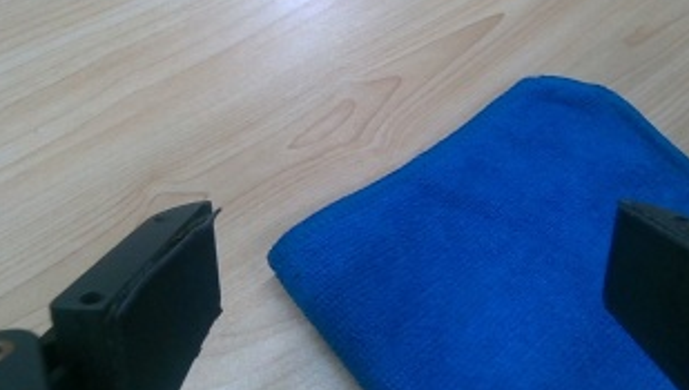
Compute the depth of point <16, 103> in camera coordinates. Roughly is fine.
Answer:
21 cm
which is nearer, point <119, 110> or point <672, 270>
Answer:
point <672, 270>
How far does the camera sit from point <250, 99>? Roughly is fine.
Answer:
21 cm
How far off is point <1, 123> from whoever took this picture? Roughly is fine.
Answer:
20 cm
Check: point <268, 195> nearer than 30 cm to camera? (Y/N)
Answer:
Y
Estimate the distance that separates point <250, 99> and point <16, 103>. Roughly is fine.
Answer:
10 cm
Compute the depth of point <277, 154> in camera coordinates. Roughly is fine.
Answer:
20 cm
